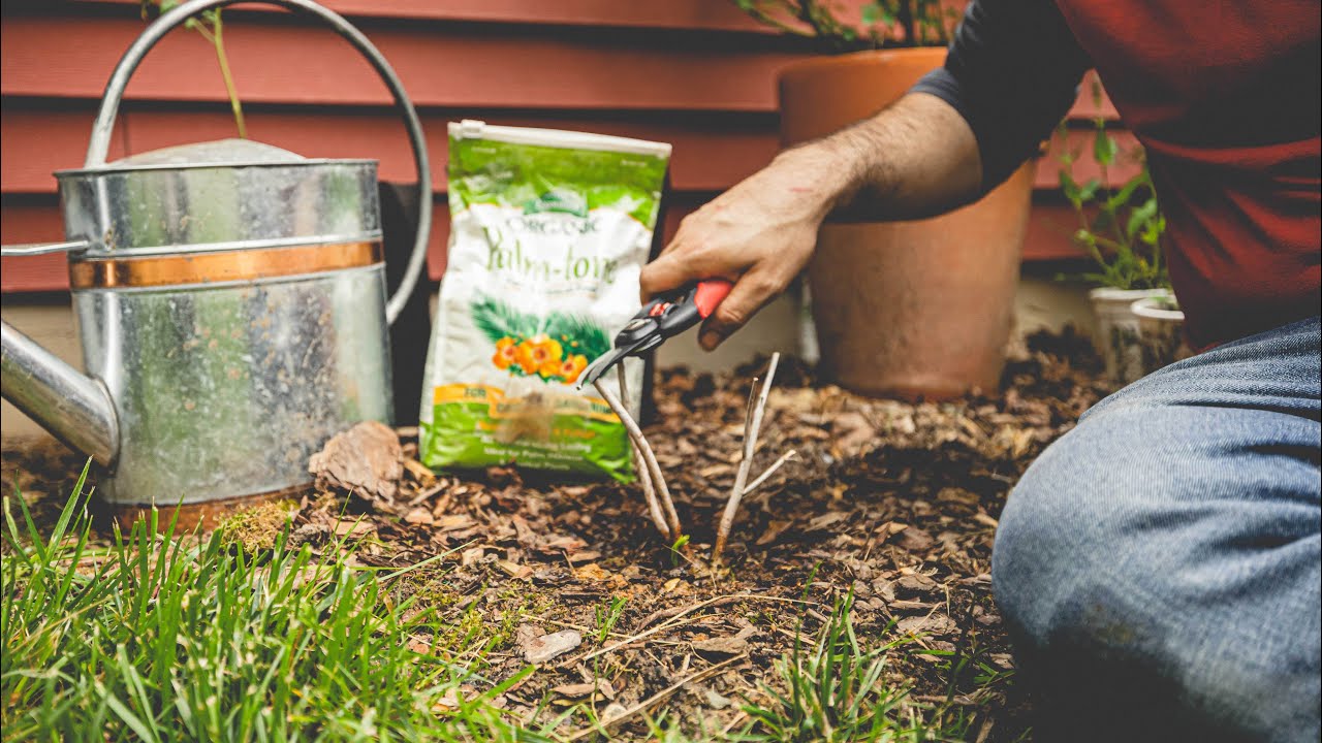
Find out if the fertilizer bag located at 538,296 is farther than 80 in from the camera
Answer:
no
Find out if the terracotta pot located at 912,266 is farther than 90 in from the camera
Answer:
no
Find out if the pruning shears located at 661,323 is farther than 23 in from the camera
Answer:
yes
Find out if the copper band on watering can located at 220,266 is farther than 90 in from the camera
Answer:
no
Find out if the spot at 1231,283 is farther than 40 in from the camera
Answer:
no
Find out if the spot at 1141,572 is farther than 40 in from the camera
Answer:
no
